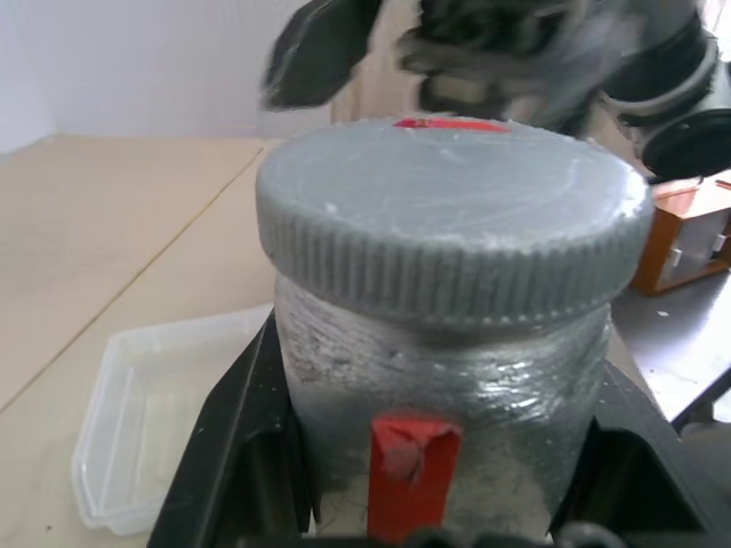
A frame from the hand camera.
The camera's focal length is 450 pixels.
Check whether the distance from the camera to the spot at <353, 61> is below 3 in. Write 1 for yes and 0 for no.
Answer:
0
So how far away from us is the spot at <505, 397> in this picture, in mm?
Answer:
around 54 mm
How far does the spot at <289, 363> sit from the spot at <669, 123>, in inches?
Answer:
around 12.3 in
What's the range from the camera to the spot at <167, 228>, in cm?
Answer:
around 48.2 cm
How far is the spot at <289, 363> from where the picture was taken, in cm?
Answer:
around 6.2 cm
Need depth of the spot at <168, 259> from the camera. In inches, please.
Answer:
around 16.8 in
